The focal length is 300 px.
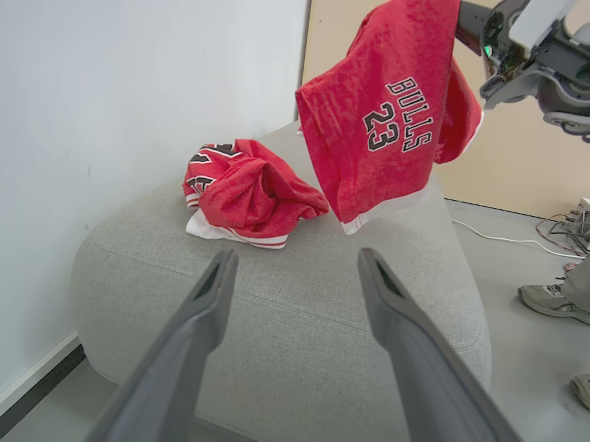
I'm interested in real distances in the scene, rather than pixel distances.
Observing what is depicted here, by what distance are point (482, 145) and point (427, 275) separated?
4.386 feet

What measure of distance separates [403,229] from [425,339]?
397mm

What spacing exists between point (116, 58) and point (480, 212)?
1.591m

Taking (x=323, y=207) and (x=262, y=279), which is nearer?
(x=262, y=279)

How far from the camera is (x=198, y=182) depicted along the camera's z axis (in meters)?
0.368

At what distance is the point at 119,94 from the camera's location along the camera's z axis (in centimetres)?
53.7

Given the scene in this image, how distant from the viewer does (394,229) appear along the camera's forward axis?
17.25 inches

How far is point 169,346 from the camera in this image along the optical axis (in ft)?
0.218

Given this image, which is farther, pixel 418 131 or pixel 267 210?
pixel 267 210

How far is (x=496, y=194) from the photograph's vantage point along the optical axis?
1489 mm

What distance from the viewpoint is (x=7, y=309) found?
417mm

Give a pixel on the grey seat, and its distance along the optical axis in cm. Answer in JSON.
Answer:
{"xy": [289, 320], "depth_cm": 32.1}

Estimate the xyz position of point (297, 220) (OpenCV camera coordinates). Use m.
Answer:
(0.003, 0.000, 0.387)

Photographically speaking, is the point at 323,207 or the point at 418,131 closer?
the point at 418,131

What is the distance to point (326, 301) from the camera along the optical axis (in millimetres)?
327

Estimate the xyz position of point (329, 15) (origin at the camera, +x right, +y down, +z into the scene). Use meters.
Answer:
(0.142, -0.844, 1.247)

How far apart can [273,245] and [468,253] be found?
1018 millimetres

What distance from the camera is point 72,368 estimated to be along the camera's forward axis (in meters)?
0.546
